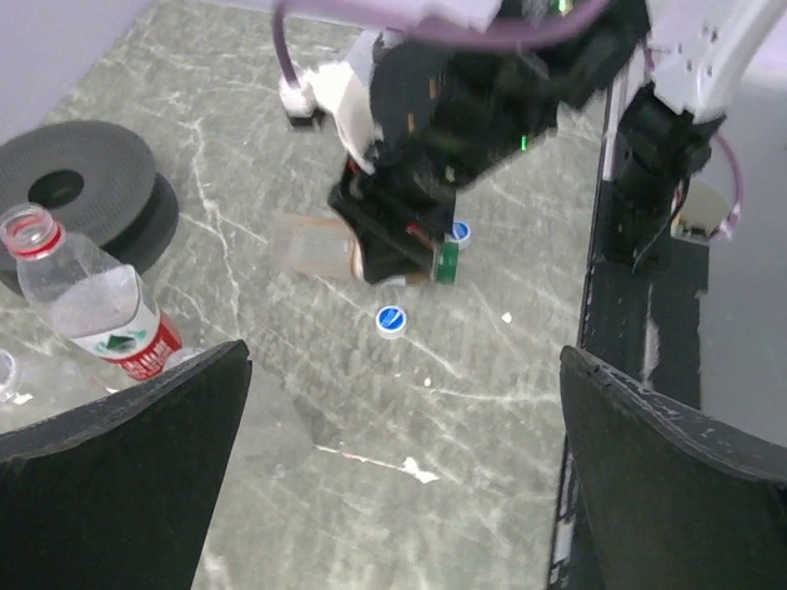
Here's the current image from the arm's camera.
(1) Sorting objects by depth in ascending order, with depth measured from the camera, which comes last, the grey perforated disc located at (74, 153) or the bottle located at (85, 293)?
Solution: The grey perforated disc.
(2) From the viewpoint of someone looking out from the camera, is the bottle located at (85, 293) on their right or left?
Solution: Left.
